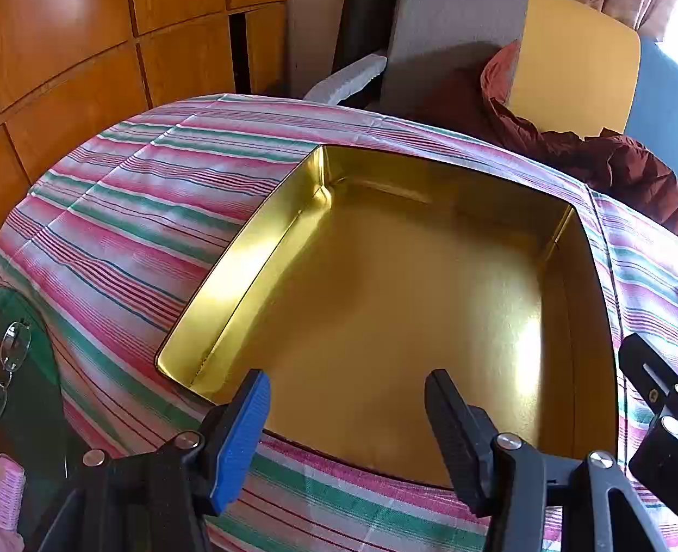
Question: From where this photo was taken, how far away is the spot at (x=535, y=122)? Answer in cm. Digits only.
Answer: 77.8

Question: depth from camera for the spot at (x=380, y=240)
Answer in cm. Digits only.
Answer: 30.4

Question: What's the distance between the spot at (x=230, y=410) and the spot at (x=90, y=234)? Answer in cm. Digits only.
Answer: 36.1

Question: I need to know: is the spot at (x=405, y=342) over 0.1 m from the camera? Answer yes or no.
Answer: yes

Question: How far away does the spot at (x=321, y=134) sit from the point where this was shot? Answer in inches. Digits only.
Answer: 17.5

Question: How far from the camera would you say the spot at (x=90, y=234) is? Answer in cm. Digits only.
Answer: 31.6

